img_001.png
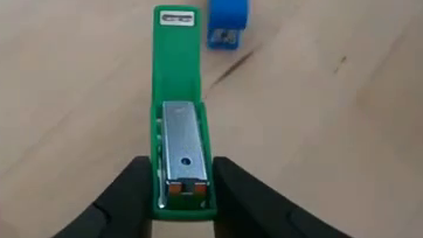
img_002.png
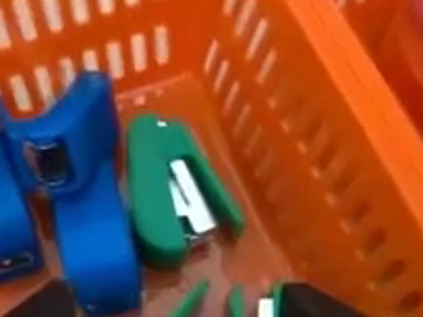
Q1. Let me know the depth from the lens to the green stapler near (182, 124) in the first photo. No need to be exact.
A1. 11 cm.

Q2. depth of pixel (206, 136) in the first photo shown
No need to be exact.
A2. 11 cm.

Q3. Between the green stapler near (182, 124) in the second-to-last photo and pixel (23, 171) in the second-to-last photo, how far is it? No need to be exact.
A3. 9 cm.

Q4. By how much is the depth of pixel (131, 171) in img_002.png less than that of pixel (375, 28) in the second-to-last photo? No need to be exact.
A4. 4 cm.

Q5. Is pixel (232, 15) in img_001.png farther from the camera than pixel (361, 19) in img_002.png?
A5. No.

